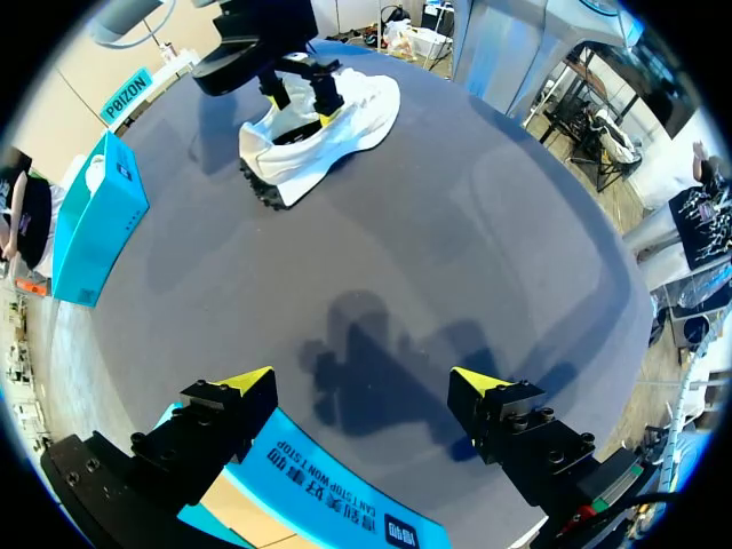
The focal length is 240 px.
The point at (421, 466) has a depth from the camera of 0.232 metres.
The distance from the point at (495, 183) to the point at (212, 138) is 0.531 metres.
From the point at (371, 470) to the point at (421, 466) it is 0.064 metres.
The straight-line distance between the point at (403, 284) and the point at (512, 286) is 0.152 metres.
Of the point at (212, 138) and the point at (371, 470), the one in front from the camera's view is the point at (371, 470).
The camera is separated from the point at (342, 150) by 0.298 metres.
The camera depth at the point at (512, 286) is 0.278 metres.
